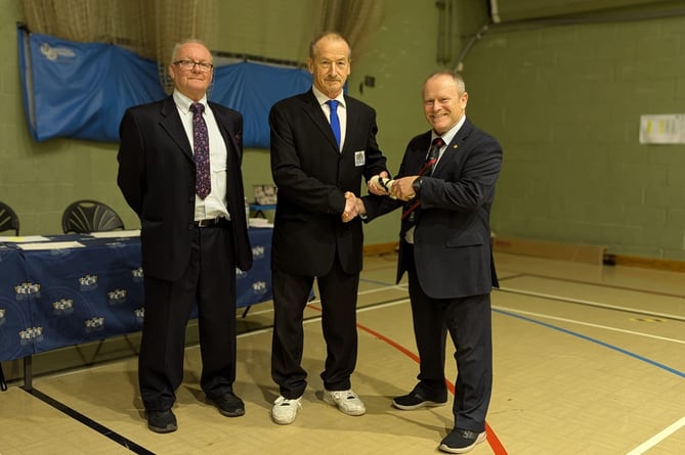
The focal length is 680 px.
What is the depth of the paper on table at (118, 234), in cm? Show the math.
Edge pixels: (90, 235), (140, 233)
Real span ≈ 31.0 cm
Span in the image = √((140 − 90)² + (235 − 233)²) = 50 px
Depth = focal length × real span ÷ span in the image = 680 × 31.0 ÷ 50 = 421.6 cm
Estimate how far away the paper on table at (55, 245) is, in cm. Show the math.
Edge pixels: (18, 247), (83, 244)
Real span ≈ 33.9 cm
Span in the image = √((83 − 18)² + (247 − 244)²) = 65 px
Depth = focal length × real span ÷ span in the image = 680 × 33.9 ÷ 65 = 354.6 cm
